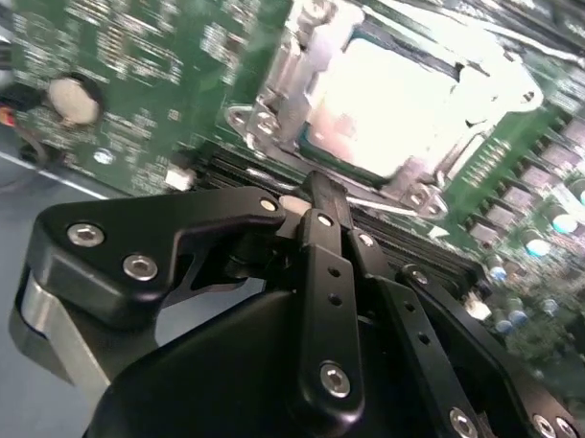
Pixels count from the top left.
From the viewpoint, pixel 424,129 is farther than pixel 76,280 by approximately 7.7 cm.
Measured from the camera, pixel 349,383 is 6.4 cm away.
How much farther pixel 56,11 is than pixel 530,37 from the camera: 2.0 cm.
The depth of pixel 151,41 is 14.6 cm.
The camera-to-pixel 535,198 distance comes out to 15.8 cm.
